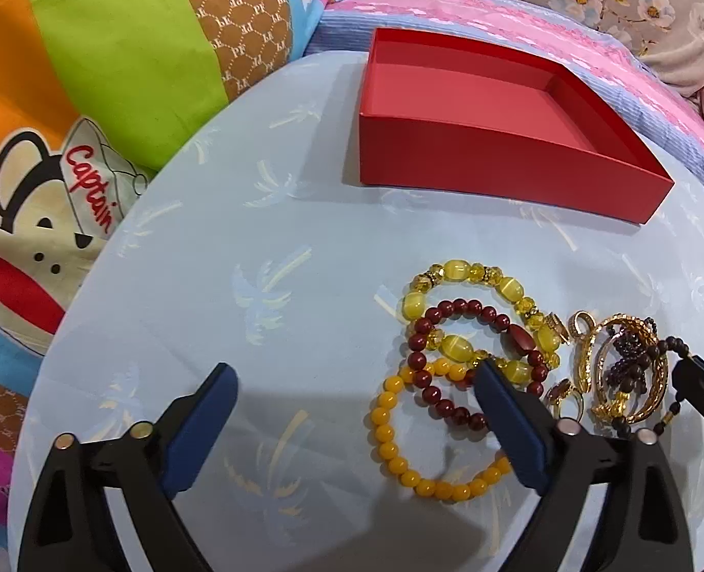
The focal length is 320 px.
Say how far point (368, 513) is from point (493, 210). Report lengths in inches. 6.8 in.
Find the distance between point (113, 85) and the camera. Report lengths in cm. 14.7 cm.
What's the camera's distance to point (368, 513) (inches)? 3.9 in.
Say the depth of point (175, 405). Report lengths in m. 0.076 m.
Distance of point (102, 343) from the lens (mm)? 131 mm.
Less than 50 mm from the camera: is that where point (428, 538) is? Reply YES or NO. NO.
